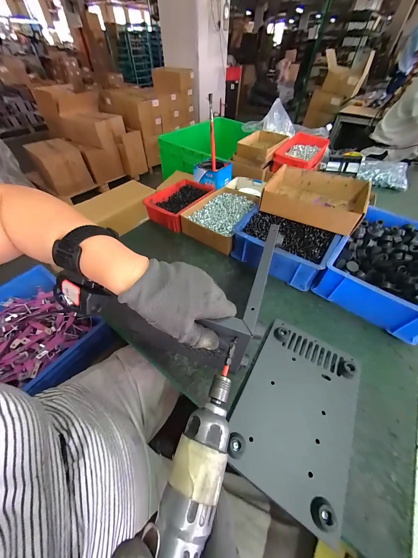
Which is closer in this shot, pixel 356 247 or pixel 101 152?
pixel 356 247

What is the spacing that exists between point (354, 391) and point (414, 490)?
11.4 centimetres

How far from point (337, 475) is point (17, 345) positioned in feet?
2.503

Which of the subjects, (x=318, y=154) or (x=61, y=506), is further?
(x=318, y=154)

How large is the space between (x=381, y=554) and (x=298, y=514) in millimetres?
98

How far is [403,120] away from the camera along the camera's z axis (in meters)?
1.166

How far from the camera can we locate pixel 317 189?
0.548 metres

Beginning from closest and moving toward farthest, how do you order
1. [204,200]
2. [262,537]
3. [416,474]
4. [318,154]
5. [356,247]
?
1. [416,474]
2. [262,537]
3. [356,247]
4. [204,200]
5. [318,154]

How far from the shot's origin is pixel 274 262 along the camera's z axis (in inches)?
16.82

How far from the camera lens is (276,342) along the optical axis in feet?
1.141

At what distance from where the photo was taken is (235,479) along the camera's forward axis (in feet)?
1.368

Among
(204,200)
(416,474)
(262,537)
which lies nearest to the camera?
(416,474)

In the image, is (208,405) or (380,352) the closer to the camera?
(208,405)

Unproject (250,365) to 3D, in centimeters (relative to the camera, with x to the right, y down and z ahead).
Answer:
(7.1, 14.7, 33.7)

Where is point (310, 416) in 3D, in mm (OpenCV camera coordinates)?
(145, 196, 280)

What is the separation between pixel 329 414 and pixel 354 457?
0.171 feet

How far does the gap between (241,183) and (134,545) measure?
79.1 centimetres

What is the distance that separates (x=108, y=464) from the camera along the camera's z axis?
27.2cm

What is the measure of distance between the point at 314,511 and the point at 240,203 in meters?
0.621

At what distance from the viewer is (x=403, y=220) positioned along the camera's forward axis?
1.603 ft

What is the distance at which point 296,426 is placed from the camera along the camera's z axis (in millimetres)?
273

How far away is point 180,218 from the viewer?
52.9 centimetres

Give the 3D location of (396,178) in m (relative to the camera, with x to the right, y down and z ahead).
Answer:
(0.743, -0.397, 0.779)
